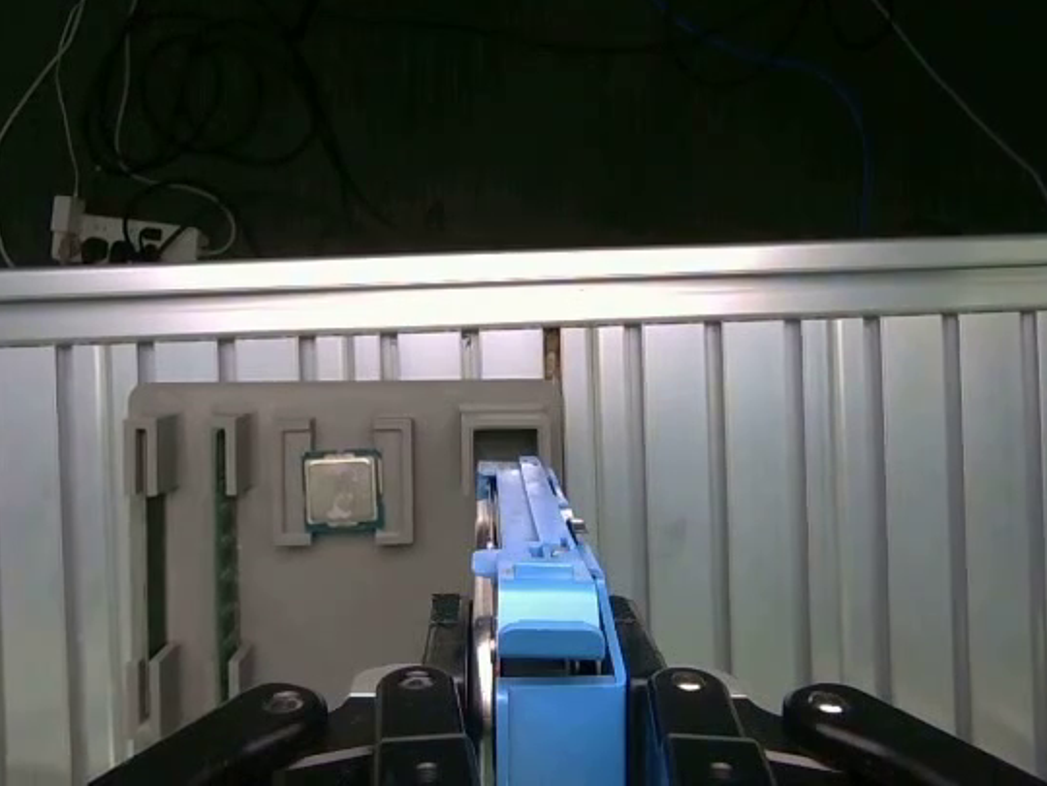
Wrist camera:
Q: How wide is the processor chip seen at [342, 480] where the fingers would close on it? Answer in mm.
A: My estimate is 34 millimetres.
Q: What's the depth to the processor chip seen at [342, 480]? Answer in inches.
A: Estimated at 14.0 inches.
